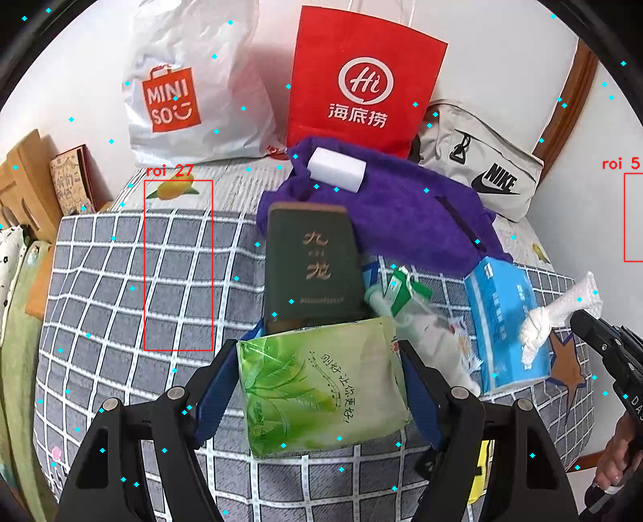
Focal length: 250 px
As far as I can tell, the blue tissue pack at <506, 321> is 20 centimeters from the camera.
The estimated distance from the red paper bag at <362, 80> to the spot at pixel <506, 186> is 35 centimeters.
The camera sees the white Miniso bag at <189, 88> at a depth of 21 centimeters.
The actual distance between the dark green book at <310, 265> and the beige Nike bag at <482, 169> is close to 42 centimeters.
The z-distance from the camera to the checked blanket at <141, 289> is 21 centimeters.
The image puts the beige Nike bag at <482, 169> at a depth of 36 centimeters.
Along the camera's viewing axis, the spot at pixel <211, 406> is 7 centimeters out.
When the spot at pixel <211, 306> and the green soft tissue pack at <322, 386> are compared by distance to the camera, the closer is the green soft tissue pack at <322, 386>.
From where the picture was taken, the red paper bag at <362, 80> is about 28 centimeters away.
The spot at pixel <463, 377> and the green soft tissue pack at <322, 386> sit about 15 centimeters from each other.
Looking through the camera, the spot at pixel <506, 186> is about 37 centimeters away.
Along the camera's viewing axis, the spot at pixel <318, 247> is 20 centimeters out.
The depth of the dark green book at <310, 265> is 19 centimeters.
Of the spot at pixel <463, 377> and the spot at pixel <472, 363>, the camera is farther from the spot at pixel <472, 363>.
